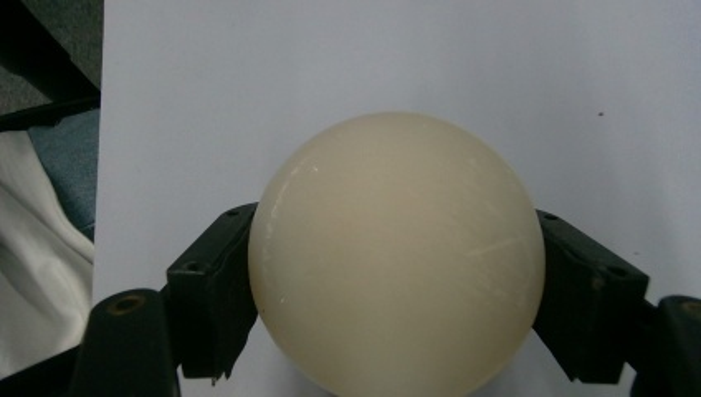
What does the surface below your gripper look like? It is a plain, flat white surface with a few tiny dark specks.
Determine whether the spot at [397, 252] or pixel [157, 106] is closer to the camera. spot at [397, 252]
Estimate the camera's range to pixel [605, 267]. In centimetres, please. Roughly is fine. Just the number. 6
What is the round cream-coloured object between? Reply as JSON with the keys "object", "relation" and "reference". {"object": "round cream-coloured object", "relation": "between", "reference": "your two black gripper jaws"}
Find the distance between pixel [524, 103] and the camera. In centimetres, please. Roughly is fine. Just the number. 12
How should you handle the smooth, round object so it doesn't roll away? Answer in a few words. Grip its middle evenly; release slowly.
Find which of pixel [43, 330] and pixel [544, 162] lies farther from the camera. pixel [43, 330]
